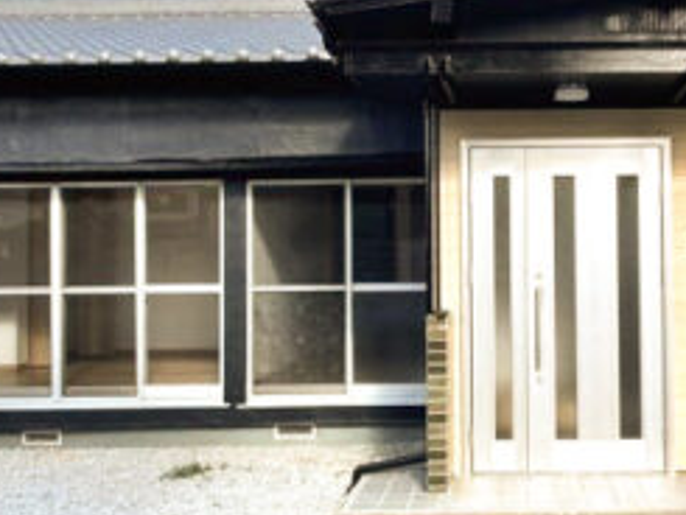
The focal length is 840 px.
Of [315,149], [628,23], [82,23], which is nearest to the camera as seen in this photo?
[628,23]

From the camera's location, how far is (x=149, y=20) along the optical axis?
9.81 metres

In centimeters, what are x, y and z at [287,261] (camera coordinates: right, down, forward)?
(-34, 2, 665)

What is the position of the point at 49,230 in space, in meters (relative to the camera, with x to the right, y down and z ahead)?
(-2.16, -0.22, 7.10)

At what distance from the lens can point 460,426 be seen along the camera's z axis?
4860 millimetres

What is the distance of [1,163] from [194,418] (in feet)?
7.86

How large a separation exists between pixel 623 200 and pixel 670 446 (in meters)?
1.46

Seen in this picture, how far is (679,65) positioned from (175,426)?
454 centimetres

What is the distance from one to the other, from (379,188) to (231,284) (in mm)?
1326

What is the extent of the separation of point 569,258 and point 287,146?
2551mm

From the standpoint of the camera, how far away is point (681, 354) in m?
4.69

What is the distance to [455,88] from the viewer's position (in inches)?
181

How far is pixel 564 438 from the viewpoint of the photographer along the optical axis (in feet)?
15.6

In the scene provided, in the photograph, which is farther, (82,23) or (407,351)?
(82,23)

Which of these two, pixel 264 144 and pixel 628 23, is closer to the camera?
pixel 628 23

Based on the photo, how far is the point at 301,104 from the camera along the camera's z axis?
6436 mm

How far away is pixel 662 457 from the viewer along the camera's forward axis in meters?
4.62

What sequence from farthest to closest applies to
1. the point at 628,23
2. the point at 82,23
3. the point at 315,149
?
1. the point at 82,23
2. the point at 315,149
3. the point at 628,23

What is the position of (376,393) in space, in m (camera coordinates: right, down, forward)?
(0.33, 1.01, 6.36)

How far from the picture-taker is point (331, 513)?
15.4 feet

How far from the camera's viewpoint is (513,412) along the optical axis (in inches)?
189

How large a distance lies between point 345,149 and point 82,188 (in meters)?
2.13

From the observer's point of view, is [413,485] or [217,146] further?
[217,146]
